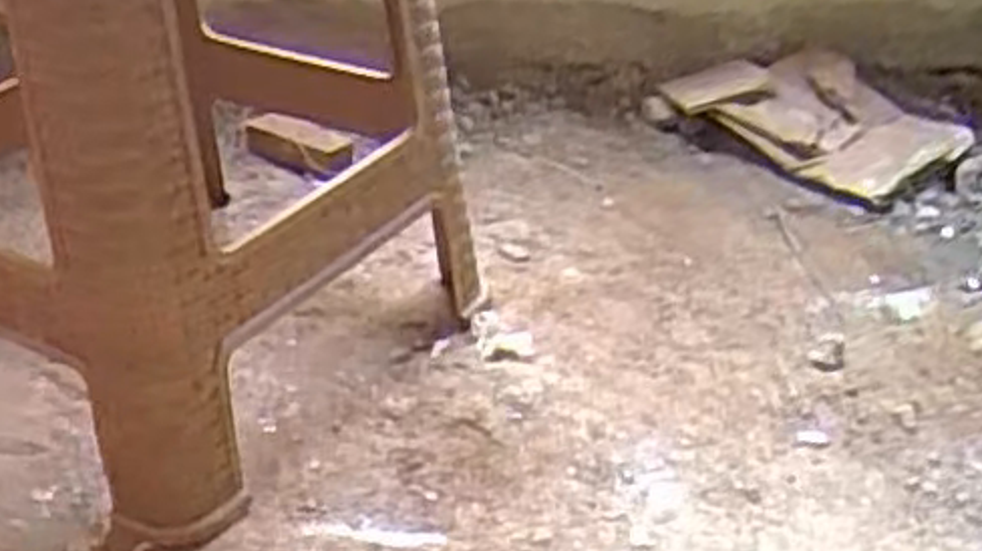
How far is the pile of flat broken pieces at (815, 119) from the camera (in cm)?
132.0
